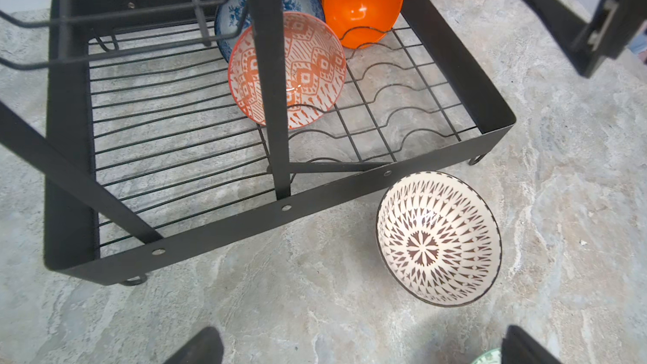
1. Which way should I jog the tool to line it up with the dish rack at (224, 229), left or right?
left
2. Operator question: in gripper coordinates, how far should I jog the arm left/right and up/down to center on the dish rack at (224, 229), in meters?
0.106 left, then 0.050 down
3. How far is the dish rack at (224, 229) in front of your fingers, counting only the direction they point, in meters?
0.125
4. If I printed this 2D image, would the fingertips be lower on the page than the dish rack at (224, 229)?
yes
